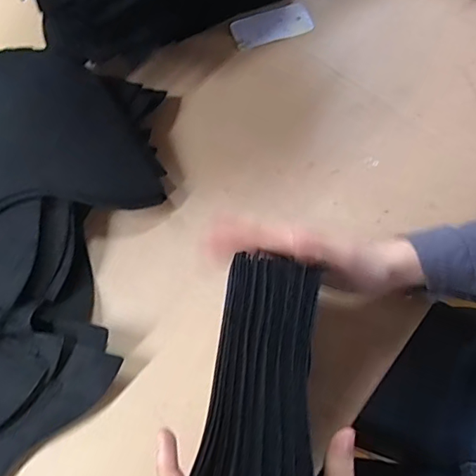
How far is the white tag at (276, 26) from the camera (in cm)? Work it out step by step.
Endpoints: (231, 36), (310, 15)
Physical size ~ 10.9 cm
Apparent size = sqrt((310 - 231)**2 + (36 - 15)**2) = 82 px
Focal length ~ 480 px
Distance = focal length * physical size / apparent size = 480 * 10.9 / 82 = 63.8 cm
